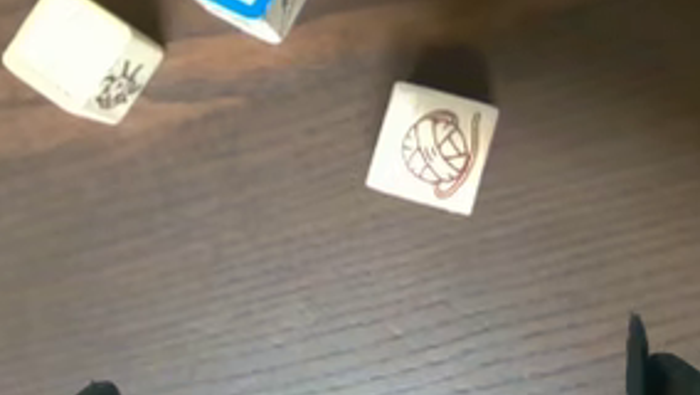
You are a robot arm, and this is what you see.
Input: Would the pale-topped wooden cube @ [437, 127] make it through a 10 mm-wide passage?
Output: No.
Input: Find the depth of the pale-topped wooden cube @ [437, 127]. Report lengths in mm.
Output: About 221 mm.
